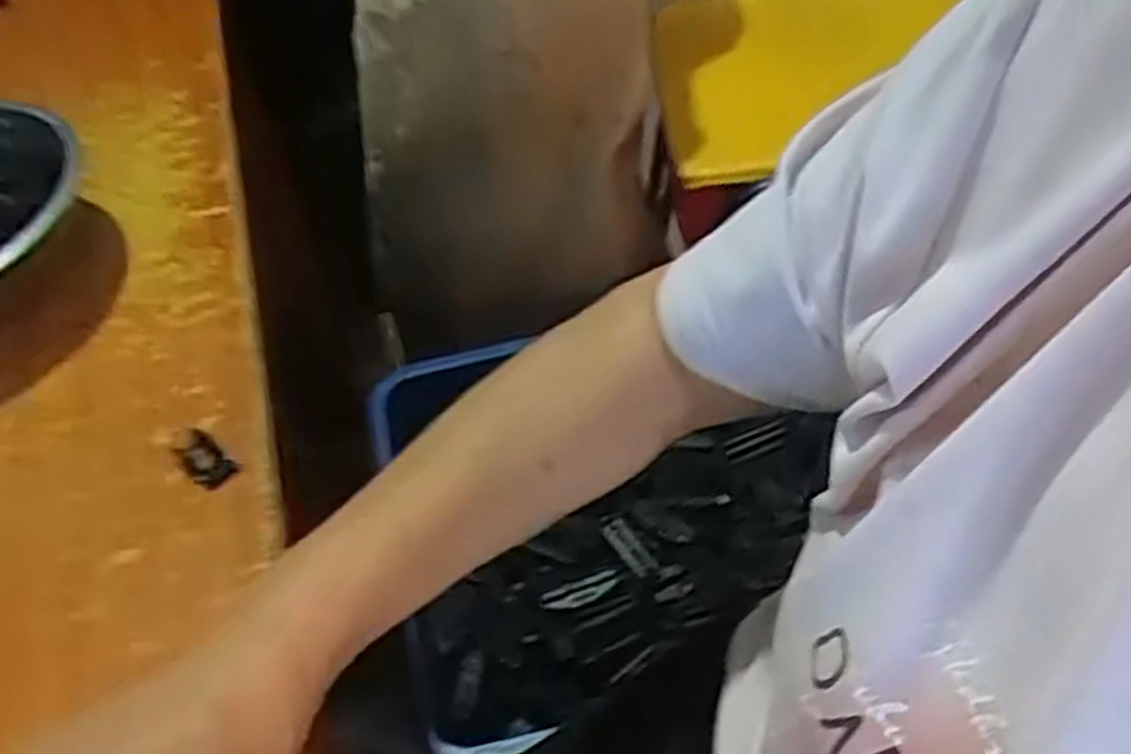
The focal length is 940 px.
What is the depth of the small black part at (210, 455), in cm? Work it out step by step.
Edge pixels: (186, 431), (232, 479)
True size: about 3.2 cm
Size in the image = sqrt((232 - 186)^2 + (479 - 431)^2) = 66 px
Distance = focal length * true size / size in the image = 940 * 3.2 / 66 = 45.6 cm
